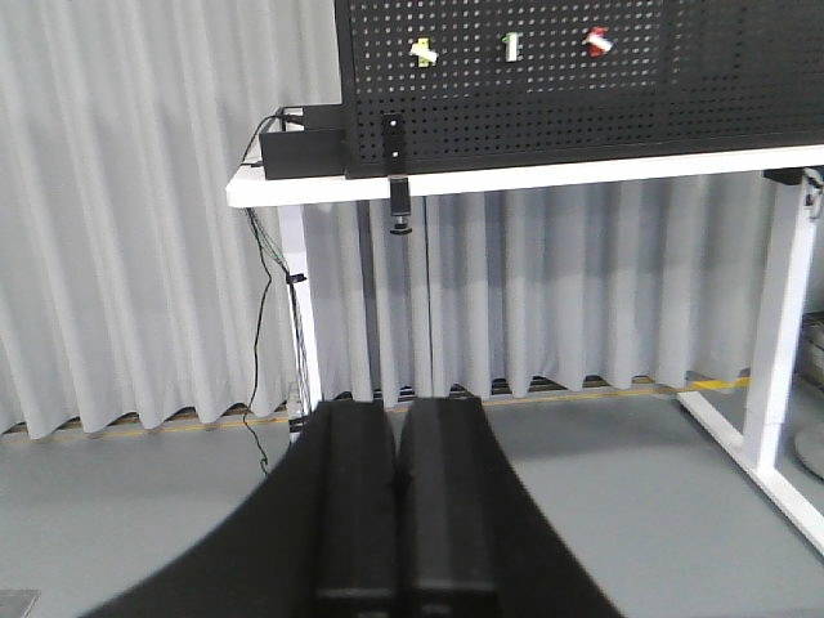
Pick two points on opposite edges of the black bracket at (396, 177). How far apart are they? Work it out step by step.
Actual size: about 18.0 cm
Edges: (391, 114), (402, 235)
Apparent size = sqrt((402 - 391)^2 + (235 - 114)^2) = 121 px
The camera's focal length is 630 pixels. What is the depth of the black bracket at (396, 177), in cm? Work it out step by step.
Distance from the camera = focal length * actual size / apparent size = 630 * 18.0 / 121 = 93.7 cm
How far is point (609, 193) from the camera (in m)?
1.743
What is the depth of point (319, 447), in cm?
9.9
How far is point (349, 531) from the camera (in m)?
0.081
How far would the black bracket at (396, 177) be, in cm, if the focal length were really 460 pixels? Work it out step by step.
Distance from the camera = focal length * actual size / apparent size = 460 * 18.0 / 121 = 68.4 cm
